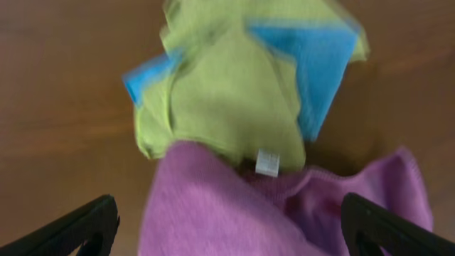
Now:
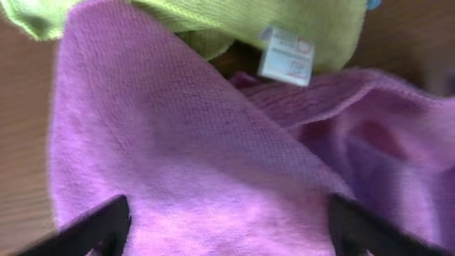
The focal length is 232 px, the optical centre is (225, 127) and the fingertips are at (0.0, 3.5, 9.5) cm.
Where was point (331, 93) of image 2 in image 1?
[293, 181]
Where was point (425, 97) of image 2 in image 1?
[337, 179]
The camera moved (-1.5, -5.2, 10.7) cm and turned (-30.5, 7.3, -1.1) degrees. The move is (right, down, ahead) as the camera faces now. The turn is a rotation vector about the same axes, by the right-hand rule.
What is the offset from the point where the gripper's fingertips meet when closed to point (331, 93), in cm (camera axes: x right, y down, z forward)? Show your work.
Match in image 1: (293, 181)
Lens distortion: small
Corrected for the turn = (293, 181) rotated by (30.5, -7.3, 1.1) degrees = (262, 55)
Disparity in x = 262 - 331 = -69 px
Pixels from centre = 262 - 225 = 37 px
Depth = (focal length * move right - pixels from centre * move ahead) / disparity = (232 * (-1.5) - 37 * 10.7) / (-69) = (-348 - 395.9) / (-69) = -743.9 / (-69) = 10.8 cm
Right of the camera = (x - centre x) * depth / focal length = (331 - 225) * 10.8 / 232 = 4.9 cm
Down from the camera = (y - centre y) * depth / focal length = (93 - 127) * 10.8 / 232 = -1.6 cm
Offset = (right, down, depth) - fingertips = (4.9, -1.6, 10.8) - (0.0, 3.5, 9.5) = (4.9, -5.1, 1.3) cm
Is that point where the fingertips would close? no
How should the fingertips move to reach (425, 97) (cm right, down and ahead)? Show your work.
Match in image 1: (337, 179)
Lens distortion: small
Corrected for the turn = (337, 179) rotated by (30.5, -7.3, 1.1) degrees = (304, 54)
Disparity in x = 304 - 425 = -121 px
Pixels from centre = 304 - 225 = 79 px
Depth = (focal length * move right - pixels from centre * move ahead) / disparity = (232 * (-1.5) - 79 * 10.7) / (-121) = (-348 - 845.3) / (-121) = -1193.3 / (-121) = 9.9 cm
Right of the camera = (x - centre x) * depth / focal length = (425 - 225) * 9.9 / 232 = 8.5 cm
Down from the camera = (y - centre y) * depth / focal length = (97 - 127) * 9.9 / 232 = -1.3 cm
Offset = (right, down, depth) - fingertips = (8.5, -1.3, 9.9) - (0.0, 3.5, 9.5) = (8.5, -4.8, 0.4) cm
Is that point where the fingertips would close? no
